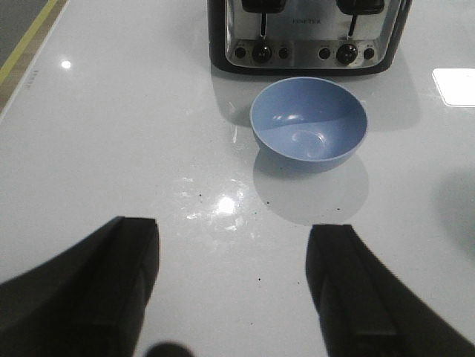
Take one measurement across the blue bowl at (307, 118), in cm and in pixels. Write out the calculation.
Actual span ≈ 13.4 cm
Edges: (252, 105), (365, 133)
Span in the image = √((365 - 252)² + (133 - 105)²) = 116 px
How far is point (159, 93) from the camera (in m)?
0.531
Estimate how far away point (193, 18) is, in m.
0.649
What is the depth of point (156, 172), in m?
0.444
